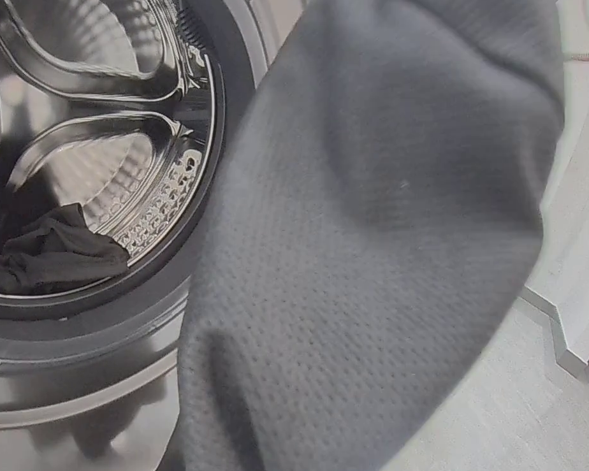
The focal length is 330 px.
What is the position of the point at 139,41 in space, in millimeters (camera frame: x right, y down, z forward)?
(-218, -301, 433)

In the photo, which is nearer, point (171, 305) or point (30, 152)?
point (171, 305)

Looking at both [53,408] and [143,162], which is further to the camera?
[143,162]

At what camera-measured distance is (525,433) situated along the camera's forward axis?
81.3cm

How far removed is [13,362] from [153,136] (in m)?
0.424

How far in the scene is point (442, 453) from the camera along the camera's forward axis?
0.651 m

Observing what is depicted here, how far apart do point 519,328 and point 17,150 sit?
216.7cm

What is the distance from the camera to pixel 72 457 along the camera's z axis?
26.1cm

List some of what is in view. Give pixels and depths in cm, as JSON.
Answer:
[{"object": "drum", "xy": [6, 50], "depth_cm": 27.8}]

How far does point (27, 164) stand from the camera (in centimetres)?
35.5

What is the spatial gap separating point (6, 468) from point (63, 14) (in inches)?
21.15

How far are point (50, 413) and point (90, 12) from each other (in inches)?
19.46

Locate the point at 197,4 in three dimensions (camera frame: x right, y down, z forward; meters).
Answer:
(-0.063, -0.171, 0.213)

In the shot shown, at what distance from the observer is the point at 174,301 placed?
29.0 cm

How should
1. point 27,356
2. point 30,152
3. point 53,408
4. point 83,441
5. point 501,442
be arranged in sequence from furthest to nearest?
point 501,442 → point 30,152 → point 83,441 → point 53,408 → point 27,356

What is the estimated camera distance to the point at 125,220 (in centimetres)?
52.9

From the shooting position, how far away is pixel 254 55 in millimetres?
239

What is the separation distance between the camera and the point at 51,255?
10.33 inches
